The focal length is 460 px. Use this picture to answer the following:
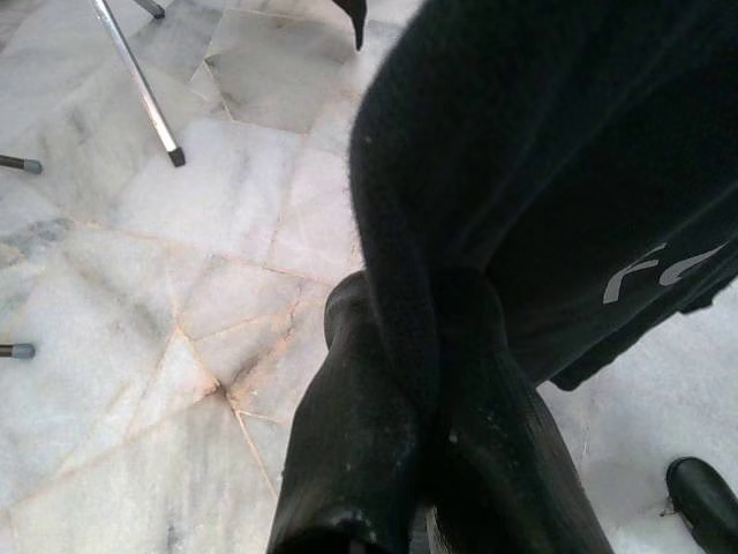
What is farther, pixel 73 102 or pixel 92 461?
pixel 73 102

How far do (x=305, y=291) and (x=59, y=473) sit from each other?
1.532 ft

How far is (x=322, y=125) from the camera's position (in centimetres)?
92.4

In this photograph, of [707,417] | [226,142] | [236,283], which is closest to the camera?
[707,417]

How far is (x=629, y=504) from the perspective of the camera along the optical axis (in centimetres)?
61.9

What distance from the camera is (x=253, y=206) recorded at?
863 millimetres

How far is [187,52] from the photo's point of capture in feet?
3.45

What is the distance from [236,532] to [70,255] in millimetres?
583

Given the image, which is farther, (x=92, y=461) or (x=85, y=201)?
(x=85, y=201)

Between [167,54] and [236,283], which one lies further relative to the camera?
[167,54]

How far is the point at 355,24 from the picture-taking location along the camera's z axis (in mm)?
870

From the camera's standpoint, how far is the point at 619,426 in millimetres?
655

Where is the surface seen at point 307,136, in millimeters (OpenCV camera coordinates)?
(-122, -275, 916)

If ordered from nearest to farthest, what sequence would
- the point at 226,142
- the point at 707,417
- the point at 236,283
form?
the point at 707,417, the point at 236,283, the point at 226,142

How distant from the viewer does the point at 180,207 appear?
0.88 metres

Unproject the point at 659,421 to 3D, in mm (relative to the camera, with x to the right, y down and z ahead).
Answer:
(411, 206, 652)

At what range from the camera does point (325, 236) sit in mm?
821

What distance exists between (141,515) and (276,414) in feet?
0.78

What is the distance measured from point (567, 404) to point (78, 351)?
0.79 m

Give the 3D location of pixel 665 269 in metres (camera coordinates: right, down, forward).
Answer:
(0.104, -0.002, 0.162)

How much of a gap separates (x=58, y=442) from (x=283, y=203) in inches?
20.99

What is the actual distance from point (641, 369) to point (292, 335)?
0.53 meters

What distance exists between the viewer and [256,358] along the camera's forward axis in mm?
743
